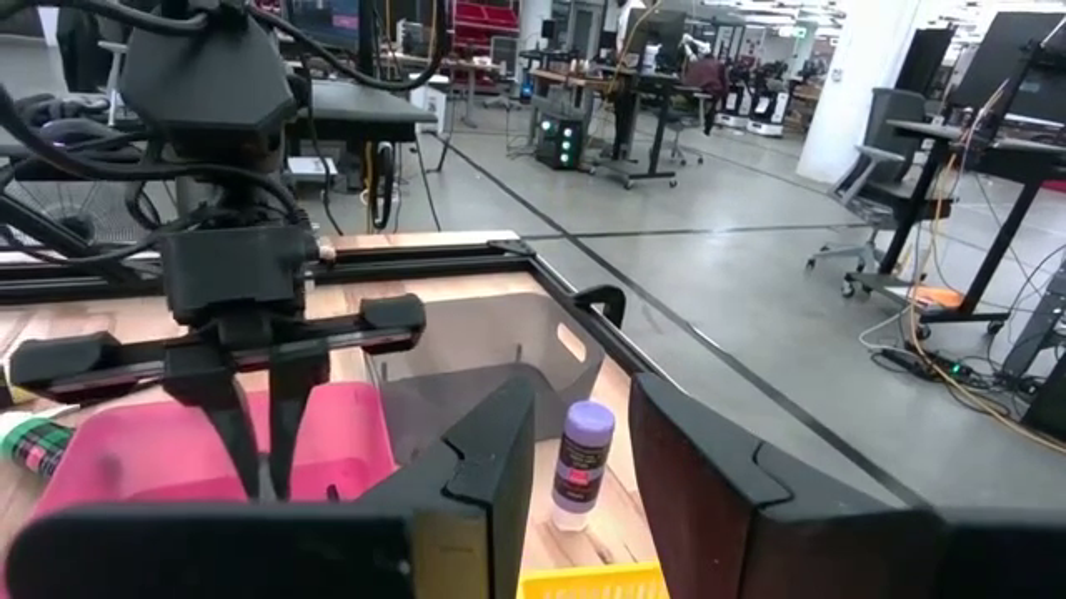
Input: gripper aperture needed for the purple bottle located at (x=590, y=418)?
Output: roughly 31 millimeters
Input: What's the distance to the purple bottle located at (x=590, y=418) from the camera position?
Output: roughly 361 millimeters
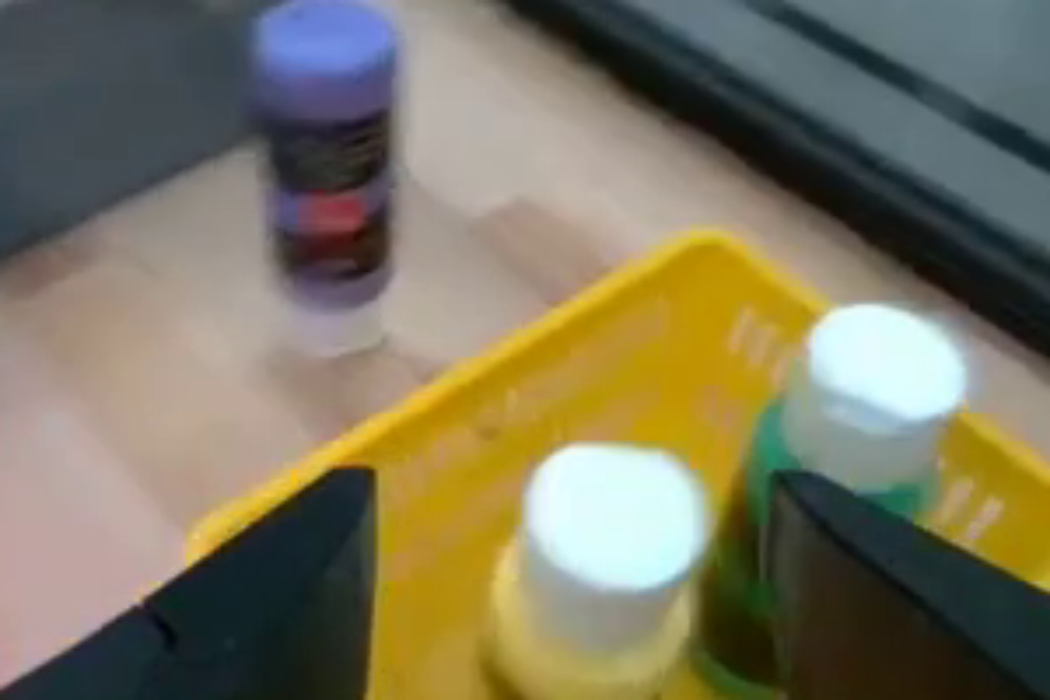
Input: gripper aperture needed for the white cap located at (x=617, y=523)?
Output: roughly 26 millimeters
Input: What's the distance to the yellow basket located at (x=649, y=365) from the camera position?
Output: roughly 292 millimeters
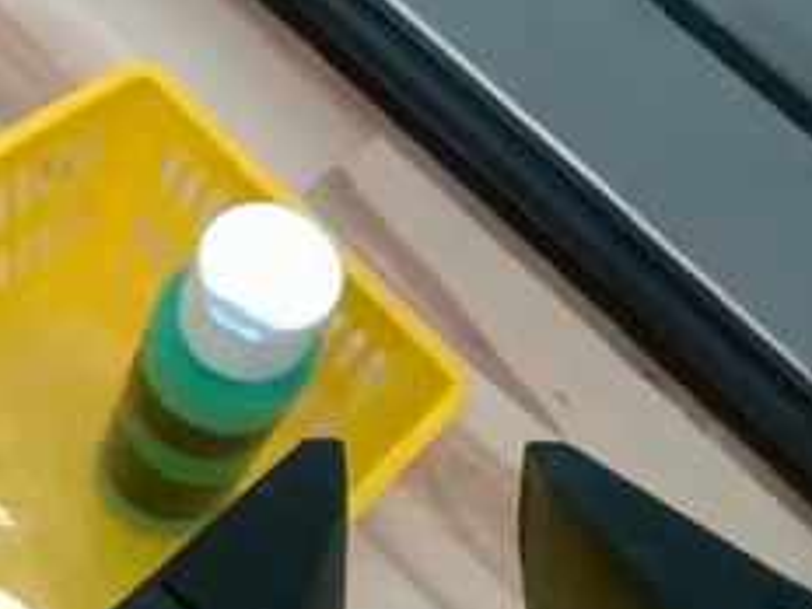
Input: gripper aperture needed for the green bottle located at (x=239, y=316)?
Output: roughly 31 millimeters
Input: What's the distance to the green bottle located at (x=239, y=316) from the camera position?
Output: roughly 202 millimeters
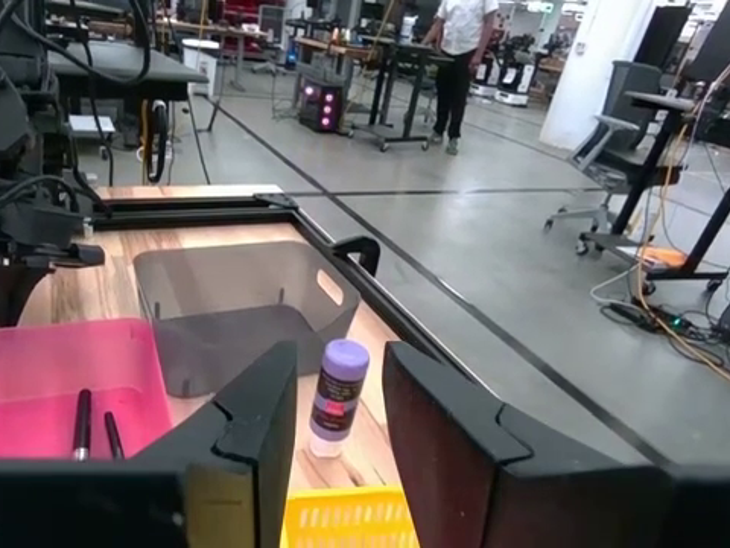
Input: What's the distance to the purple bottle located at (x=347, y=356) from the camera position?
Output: roughly 359 millimeters
